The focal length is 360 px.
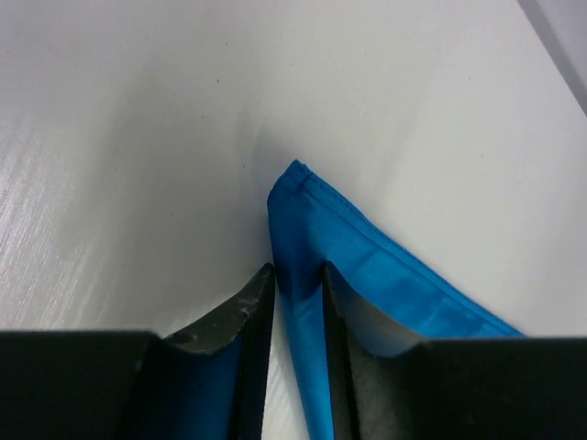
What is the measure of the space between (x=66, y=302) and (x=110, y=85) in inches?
2.83

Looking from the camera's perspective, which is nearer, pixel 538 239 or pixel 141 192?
pixel 141 192

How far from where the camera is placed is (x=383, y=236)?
182 millimetres

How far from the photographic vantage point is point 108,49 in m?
0.110

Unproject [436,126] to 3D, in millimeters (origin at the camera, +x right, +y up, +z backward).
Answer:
(74, 51, -193)

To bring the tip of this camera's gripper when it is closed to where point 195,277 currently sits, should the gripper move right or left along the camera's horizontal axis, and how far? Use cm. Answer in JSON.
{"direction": "left", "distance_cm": 3.8}

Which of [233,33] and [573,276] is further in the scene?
[573,276]

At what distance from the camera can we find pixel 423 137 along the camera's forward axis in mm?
190

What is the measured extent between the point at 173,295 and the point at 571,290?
0.364m

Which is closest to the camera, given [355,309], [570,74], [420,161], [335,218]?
[355,309]

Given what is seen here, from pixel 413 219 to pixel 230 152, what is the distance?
111mm

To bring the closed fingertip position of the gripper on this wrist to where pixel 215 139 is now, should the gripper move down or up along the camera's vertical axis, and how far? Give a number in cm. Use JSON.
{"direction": "up", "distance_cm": 4.9}

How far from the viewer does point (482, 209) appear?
9.11 inches

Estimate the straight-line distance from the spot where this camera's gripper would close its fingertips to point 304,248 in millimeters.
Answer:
9

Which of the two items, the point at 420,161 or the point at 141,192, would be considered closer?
the point at 141,192

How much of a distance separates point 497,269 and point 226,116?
221 mm

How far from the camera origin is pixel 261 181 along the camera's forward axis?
5.75 inches

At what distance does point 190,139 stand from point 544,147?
253 mm

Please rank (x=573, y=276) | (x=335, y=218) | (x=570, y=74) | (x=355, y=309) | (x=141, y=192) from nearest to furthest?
1. (x=355, y=309)
2. (x=141, y=192)
3. (x=335, y=218)
4. (x=570, y=74)
5. (x=573, y=276)

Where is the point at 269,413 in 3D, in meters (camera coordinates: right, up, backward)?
(-0.014, -0.092, -0.172)

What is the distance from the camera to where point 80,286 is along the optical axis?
11.9cm

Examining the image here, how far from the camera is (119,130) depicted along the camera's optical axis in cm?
11.6

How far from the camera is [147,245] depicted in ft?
0.418

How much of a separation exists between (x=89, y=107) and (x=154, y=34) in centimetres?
3.2

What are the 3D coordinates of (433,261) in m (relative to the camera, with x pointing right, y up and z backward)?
(0.081, -0.024, -0.214)

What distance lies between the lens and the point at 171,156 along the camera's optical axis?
126mm

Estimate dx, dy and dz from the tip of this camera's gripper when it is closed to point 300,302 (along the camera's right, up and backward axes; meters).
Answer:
(0.003, -0.016, -0.007)
